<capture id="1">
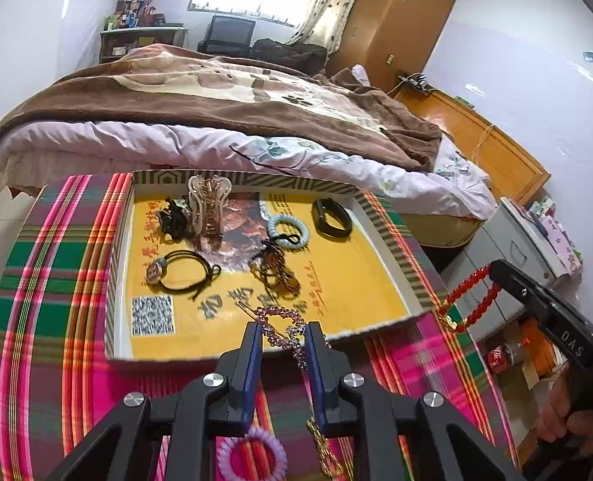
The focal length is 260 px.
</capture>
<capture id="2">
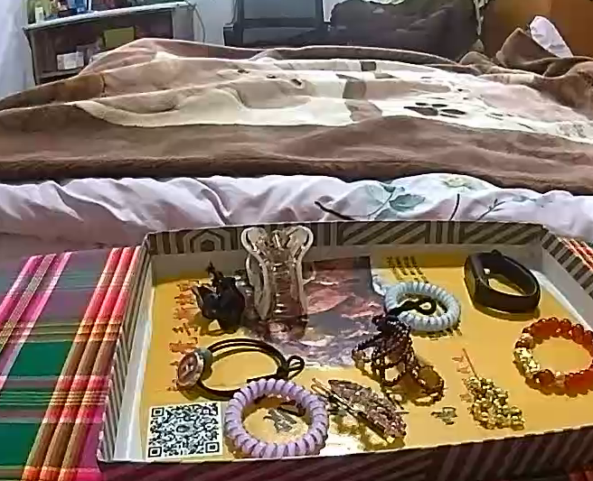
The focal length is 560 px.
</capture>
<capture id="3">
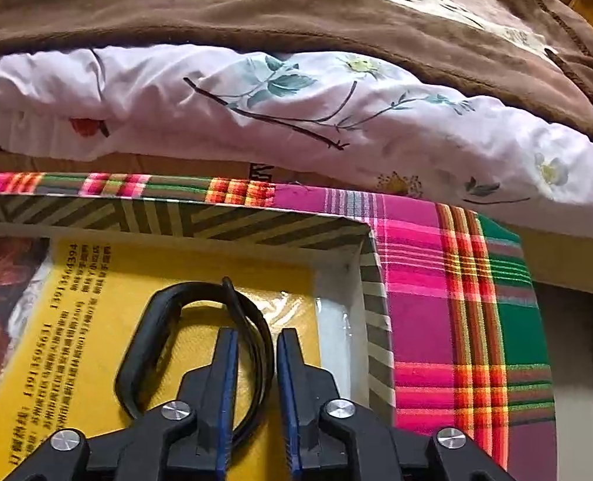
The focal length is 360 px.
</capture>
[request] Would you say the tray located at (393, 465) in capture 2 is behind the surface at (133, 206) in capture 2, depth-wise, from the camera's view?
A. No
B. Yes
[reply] A.
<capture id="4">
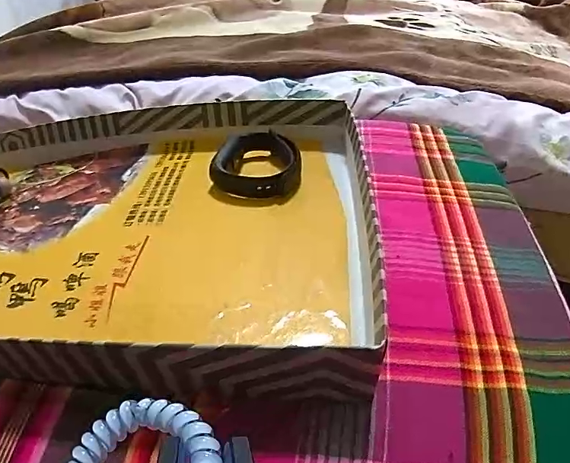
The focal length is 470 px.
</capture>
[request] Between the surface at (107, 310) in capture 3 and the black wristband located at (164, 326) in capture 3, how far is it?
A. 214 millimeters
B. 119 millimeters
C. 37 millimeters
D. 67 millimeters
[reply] C.
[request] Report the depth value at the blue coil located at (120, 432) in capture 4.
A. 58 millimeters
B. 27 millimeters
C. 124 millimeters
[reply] C.
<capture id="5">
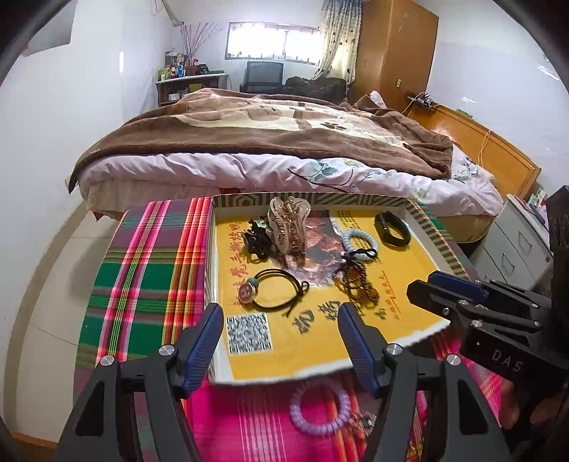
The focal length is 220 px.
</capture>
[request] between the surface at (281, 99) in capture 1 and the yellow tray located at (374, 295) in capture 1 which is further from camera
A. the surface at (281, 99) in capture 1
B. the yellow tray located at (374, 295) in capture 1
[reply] A.
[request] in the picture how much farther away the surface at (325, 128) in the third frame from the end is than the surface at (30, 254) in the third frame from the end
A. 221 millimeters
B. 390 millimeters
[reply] A.
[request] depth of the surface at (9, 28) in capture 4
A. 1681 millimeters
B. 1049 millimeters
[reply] A.
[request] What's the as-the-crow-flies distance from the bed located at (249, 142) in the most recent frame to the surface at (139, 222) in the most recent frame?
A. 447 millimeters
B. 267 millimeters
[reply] A.
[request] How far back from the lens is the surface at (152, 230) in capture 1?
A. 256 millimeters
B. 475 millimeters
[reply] A.
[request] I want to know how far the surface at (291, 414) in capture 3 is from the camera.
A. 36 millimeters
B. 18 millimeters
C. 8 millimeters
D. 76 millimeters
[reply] D.
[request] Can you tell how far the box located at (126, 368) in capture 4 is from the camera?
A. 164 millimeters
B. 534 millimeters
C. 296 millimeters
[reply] A.
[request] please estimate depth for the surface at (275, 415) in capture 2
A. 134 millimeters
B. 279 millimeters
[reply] B.
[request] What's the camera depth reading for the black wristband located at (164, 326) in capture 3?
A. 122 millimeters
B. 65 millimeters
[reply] A.
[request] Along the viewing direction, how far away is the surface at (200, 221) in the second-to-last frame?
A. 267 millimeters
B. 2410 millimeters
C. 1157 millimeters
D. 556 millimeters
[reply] A.
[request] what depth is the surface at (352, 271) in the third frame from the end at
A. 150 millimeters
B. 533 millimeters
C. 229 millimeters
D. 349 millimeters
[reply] A.
